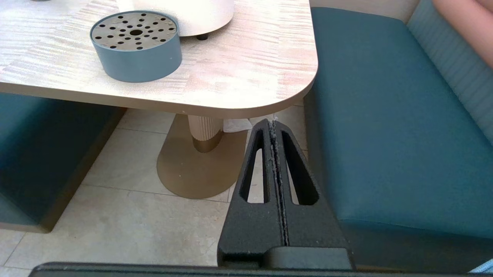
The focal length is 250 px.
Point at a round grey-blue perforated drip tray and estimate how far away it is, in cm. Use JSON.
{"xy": [134, 35], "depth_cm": 35.6}
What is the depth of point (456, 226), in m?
0.575
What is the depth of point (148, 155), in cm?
117.0
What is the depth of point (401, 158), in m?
0.686
